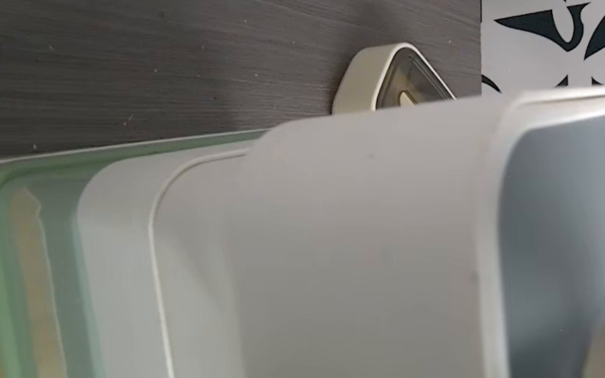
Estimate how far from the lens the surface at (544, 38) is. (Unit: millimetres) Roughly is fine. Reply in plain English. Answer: The camera is 719 mm from the surface at (544, 38).
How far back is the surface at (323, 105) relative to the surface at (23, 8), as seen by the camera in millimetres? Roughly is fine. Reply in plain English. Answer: Roughly 160 mm.
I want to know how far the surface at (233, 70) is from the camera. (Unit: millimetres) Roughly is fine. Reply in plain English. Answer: About 461 mm.
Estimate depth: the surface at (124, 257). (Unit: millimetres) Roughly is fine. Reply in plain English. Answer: It's 177 mm away.
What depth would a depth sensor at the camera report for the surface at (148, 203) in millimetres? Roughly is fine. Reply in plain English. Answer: Roughly 163 mm from the viewpoint.
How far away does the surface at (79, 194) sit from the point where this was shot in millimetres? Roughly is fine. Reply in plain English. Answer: 209 mm or so.
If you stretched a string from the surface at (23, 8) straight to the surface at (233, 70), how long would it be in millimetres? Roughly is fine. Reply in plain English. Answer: About 150 mm apart.
